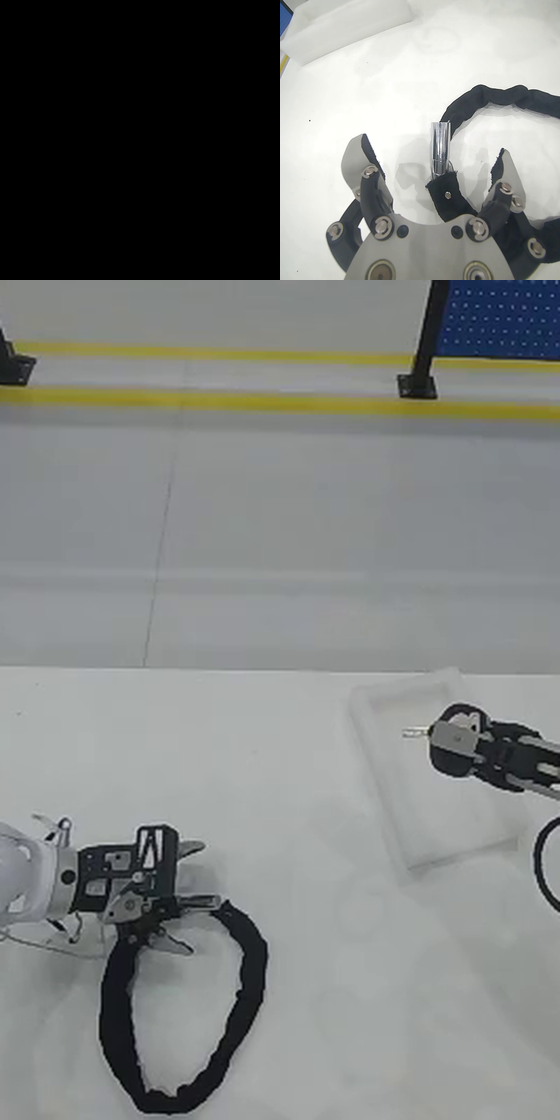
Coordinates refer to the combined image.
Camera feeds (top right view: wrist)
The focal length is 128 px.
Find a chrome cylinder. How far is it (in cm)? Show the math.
Location: (439, 144)
Endpoints: (439, 122), (442, 174)
Size in pixels = sqrt((442 - 439)^2 + (174 - 122)^2) = 52 px
Real size ≈ 4.9 cm
Depth = focal length * real size / size in pixels = 128 * 4.9 / 52 = 12.1 cm
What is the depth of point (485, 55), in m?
0.181
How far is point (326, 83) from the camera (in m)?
0.213
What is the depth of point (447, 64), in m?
0.186
